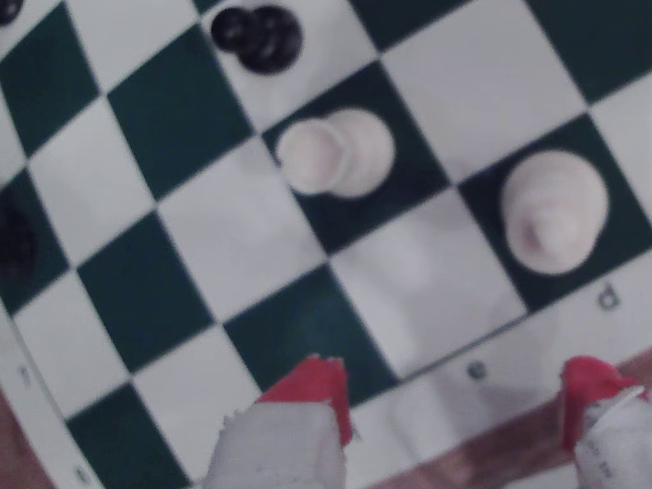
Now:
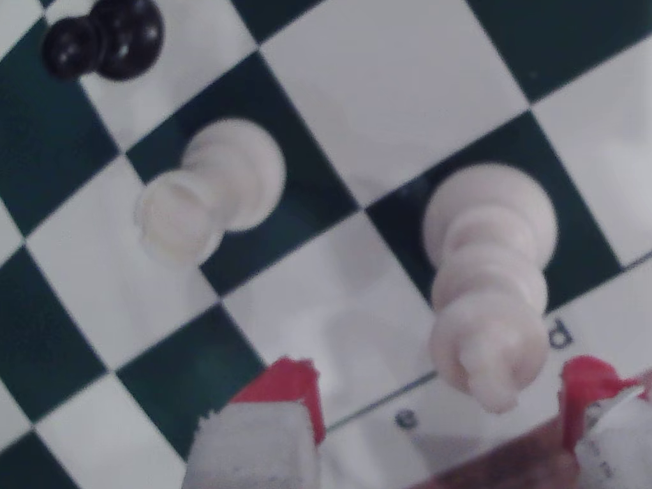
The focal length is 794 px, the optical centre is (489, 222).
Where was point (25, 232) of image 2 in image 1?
[158, 197]
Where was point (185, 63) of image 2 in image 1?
[318, 65]
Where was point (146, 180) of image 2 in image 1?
[275, 158]
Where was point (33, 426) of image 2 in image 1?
[131, 376]
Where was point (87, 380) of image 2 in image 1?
[193, 331]
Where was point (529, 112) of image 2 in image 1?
[587, 112]
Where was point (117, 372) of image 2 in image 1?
[224, 324]
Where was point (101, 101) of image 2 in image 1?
[243, 91]
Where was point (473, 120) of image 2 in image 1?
[544, 117]
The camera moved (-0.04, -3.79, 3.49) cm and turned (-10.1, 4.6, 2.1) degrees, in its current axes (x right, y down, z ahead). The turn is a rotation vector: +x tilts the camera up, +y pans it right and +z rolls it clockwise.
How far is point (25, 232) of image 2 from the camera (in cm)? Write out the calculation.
In image 1: (158, 197)
Lens distortion: too large to triangulate
Estimated depth ≈ 14.6 cm
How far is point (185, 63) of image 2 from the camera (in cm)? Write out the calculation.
In image 1: (318, 65)
Lens distortion: too large to triangulate
Estimated depth ≈ 13.5 cm
